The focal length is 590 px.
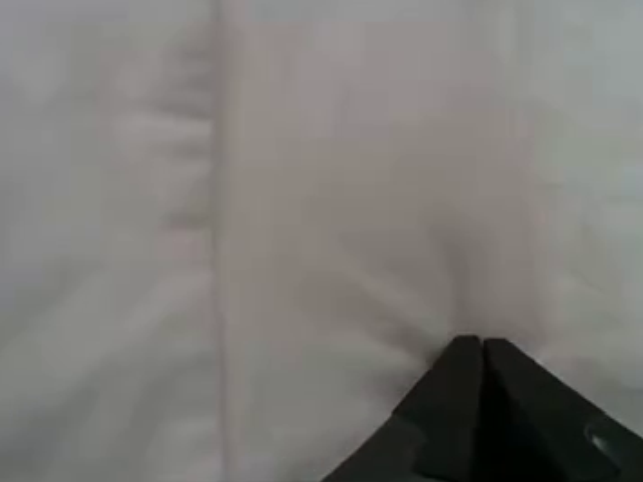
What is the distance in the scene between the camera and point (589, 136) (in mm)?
158

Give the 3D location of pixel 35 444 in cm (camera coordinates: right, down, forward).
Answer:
(-5.4, 3.9, 12.2)

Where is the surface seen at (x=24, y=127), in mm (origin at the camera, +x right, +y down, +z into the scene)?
(-73, -28, 162)

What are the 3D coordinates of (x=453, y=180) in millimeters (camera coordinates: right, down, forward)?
(34, -16, 149)

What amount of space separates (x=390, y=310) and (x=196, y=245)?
0.05 m

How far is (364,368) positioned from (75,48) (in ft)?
0.39

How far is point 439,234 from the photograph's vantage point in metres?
0.14

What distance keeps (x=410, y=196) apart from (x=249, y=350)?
0.05 meters

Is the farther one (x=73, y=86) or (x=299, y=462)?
(x=73, y=86)

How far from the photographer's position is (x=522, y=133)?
6.22 inches

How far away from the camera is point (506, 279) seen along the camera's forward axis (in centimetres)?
13.5

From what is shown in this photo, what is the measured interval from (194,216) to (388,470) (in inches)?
3.93

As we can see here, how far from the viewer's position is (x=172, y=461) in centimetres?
11.9

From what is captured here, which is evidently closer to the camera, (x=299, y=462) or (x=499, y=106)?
(x=299, y=462)

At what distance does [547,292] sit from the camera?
13.3cm

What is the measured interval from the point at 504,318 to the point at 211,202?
0.249 ft

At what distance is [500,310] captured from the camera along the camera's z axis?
0.13 metres

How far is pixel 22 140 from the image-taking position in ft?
0.53

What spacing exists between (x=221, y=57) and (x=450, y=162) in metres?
0.07

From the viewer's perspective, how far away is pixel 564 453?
0.06 m
